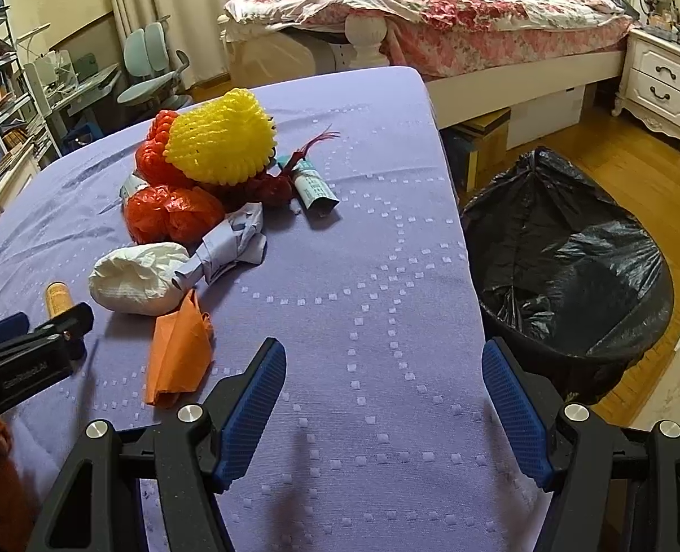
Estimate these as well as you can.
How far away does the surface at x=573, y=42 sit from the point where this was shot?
The surface at x=573, y=42 is at a depth of 876 mm.
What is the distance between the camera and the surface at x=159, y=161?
In camera coordinates, the surface at x=159, y=161 has a depth of 206 mm.
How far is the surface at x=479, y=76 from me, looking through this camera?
The surface at x=479, y=76 lies at roughly 841 mm from the camera.
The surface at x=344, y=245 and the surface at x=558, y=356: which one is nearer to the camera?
Looking at the surface at x=344, y=245 and the surface at x=558, y=356, what sits nearer the lens is the surface at x=344, y=245.
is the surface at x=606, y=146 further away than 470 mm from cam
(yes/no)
Yes
